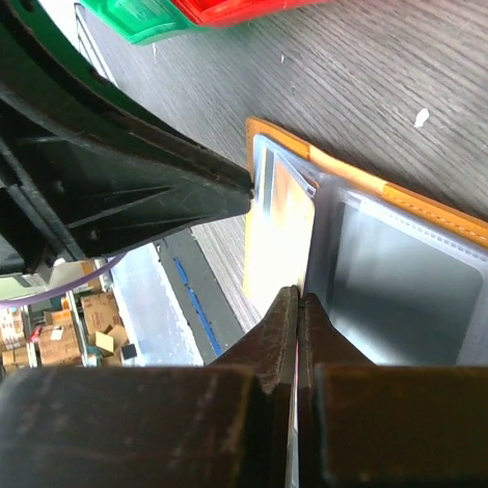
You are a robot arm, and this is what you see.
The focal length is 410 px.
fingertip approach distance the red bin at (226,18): 66mm
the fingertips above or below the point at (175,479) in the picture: Above
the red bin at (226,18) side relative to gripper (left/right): Left
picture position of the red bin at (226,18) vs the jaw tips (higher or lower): Higher
